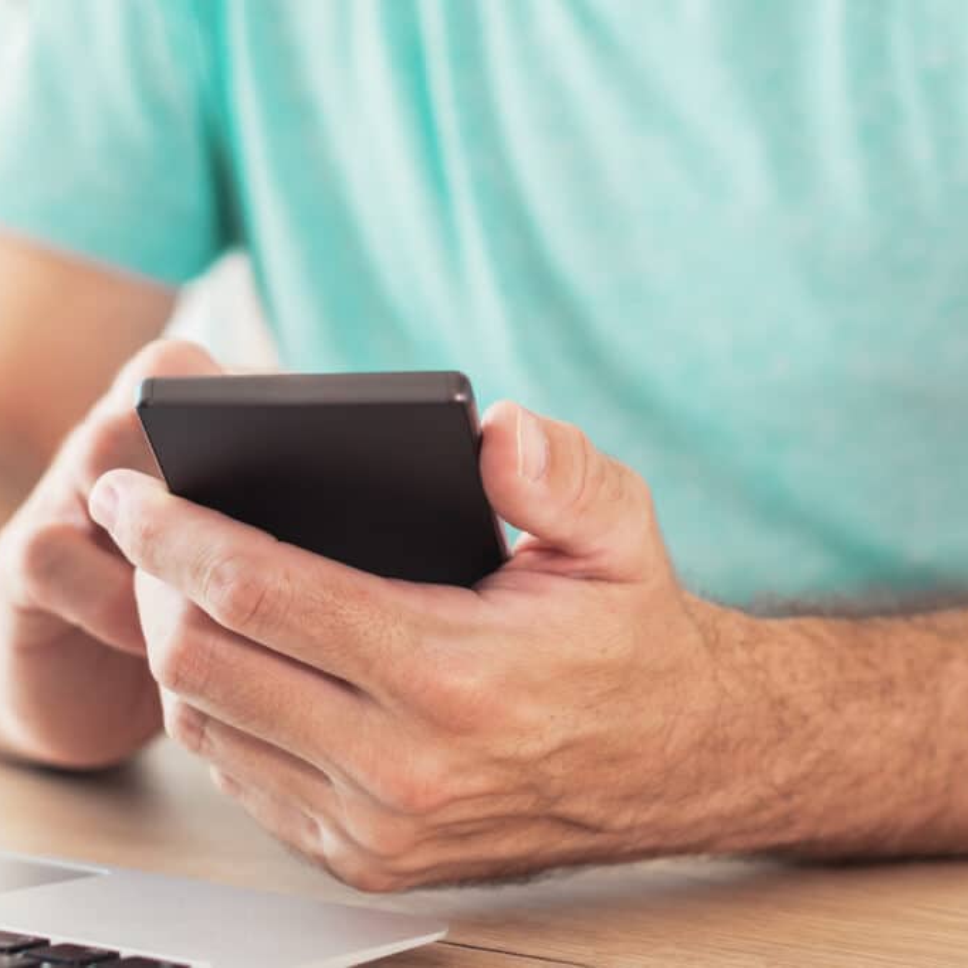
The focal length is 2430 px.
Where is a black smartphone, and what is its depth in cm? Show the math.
Pixel: (335, 466)
Opposite edges: (138, 410), (501, 527)
Size in the image = sqrt((501 - 138)**2 + (527 - 410)**2) = 381 px
Physical size ~ 7.4 cm
Depth = focal length * physical size / size in the image = 2430 * 7.4 / 381 = 47.2 cm
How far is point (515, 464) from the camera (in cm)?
47.1
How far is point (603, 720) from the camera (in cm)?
51.8
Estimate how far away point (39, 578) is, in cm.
58.7
